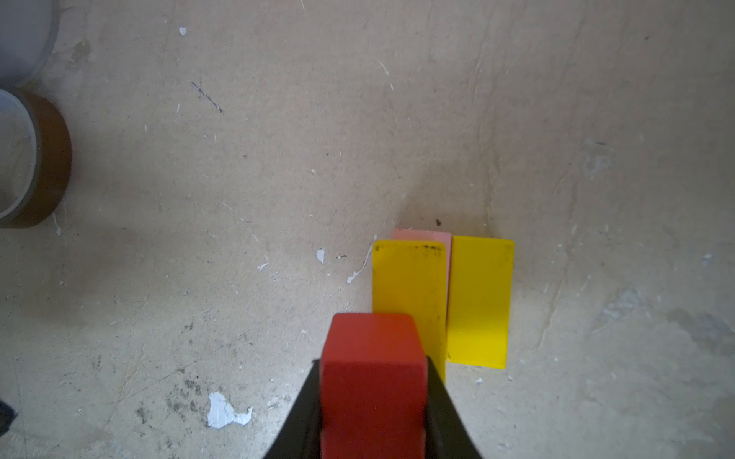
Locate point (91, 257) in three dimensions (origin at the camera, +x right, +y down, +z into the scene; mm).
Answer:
(-188, 19, 176)

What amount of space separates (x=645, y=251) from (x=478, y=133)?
97mm

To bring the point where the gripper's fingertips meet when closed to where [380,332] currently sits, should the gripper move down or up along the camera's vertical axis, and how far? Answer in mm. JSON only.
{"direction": "up", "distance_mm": 17}

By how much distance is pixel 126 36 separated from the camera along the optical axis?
0.574ft

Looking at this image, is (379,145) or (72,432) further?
(72,432)

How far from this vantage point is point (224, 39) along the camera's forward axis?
6.44 inches

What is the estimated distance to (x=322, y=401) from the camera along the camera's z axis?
0.241 ft

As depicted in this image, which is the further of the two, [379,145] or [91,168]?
[91,168]

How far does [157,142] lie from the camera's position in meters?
0.170

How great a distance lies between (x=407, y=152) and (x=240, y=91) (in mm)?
110

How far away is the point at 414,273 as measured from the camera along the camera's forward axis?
0.334 feet

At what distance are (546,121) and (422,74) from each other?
0.069 m

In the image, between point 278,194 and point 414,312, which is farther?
point 278,194

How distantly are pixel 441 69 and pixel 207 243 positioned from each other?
16.9 cm

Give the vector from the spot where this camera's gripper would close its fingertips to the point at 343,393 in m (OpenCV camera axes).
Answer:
(-0.006, -0.008, -0.023)

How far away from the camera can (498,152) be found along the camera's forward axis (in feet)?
0.454

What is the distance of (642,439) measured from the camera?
12.6 centimetres

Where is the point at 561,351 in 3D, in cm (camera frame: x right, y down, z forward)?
(9.9, 5.9, 13.2)

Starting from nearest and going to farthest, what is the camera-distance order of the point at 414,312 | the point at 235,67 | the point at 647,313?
the point at 414,312, the point at 647,313, the point at 235,67

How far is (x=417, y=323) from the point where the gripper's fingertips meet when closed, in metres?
0.027

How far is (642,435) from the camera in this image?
12.6cm

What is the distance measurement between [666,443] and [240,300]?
0.762ft

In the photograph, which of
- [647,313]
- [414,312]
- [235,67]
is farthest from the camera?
[235,67]

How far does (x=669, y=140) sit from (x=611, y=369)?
4.31 inches

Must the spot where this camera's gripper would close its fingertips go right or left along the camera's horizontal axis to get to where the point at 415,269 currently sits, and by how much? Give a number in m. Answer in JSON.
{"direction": "right", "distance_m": 0.020}

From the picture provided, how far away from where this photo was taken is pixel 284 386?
154 mm

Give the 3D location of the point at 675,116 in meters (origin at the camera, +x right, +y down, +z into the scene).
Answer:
(0.151, -0.051, 0.127)
